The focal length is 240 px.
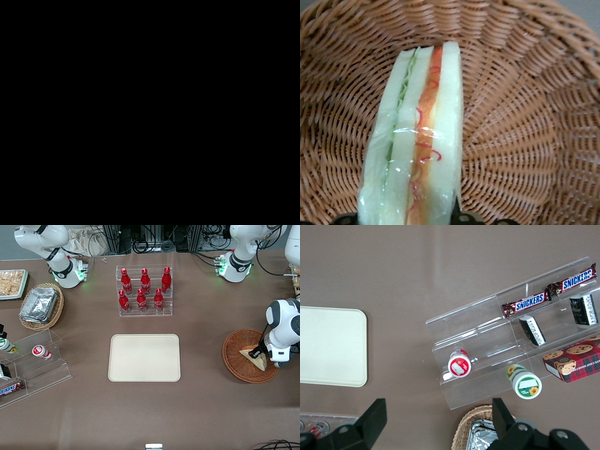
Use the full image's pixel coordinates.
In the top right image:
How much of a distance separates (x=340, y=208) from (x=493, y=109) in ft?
0.549

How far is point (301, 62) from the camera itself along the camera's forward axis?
167 millimetres

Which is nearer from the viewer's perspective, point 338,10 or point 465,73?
point 338,10

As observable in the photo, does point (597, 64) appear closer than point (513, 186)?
Yes

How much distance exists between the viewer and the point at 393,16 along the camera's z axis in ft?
0.557

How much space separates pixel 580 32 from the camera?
0.498 ft

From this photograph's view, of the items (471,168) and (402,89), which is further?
(471,168)

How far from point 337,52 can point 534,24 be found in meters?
0.144

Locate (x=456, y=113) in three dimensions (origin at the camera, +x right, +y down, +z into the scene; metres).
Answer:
(0.004, 0.001, 0.136)

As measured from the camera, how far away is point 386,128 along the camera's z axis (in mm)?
130

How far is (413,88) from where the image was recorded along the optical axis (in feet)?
0.465

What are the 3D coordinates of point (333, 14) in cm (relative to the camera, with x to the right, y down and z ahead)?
(-7.5, -6.3, 15.1)

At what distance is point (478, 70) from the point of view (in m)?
0.196

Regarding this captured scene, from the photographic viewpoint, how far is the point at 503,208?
0.222m

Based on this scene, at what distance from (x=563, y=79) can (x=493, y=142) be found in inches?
2.93

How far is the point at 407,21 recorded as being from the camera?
0.581 ft

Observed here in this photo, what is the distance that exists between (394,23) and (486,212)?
18.1 centimetres
